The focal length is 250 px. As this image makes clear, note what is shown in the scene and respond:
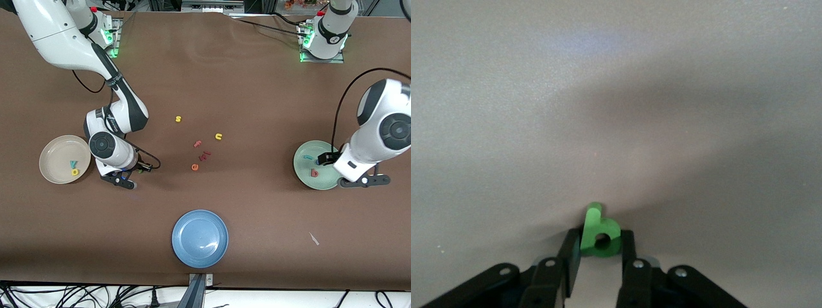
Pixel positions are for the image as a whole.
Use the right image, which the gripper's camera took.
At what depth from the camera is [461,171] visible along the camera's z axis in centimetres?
14.8

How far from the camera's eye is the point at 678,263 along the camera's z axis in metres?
0.162

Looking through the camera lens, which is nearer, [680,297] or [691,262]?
[680,297]

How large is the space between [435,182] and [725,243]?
0.185m

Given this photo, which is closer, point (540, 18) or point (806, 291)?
point (540, 18)

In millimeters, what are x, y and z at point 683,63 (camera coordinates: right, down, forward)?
(35, -49, 132)

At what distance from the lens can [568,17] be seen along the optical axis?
0.127 m

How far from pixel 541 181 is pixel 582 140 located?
3.6cm

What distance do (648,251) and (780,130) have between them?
0.351 feet

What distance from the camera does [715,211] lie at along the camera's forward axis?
0.153 m

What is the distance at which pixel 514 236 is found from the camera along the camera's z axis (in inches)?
6.23

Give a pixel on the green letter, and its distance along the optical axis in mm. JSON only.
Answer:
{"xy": [599, 234], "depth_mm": 155}

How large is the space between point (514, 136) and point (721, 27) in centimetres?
12.7

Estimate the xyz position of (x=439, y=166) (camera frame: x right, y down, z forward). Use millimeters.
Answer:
(-107, 7, 148)

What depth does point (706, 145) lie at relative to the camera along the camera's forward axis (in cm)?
14.3

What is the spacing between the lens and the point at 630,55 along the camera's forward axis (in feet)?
0.431

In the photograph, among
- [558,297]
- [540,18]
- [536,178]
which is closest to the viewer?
[558,297]

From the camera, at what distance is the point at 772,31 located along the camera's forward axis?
0.419 ft
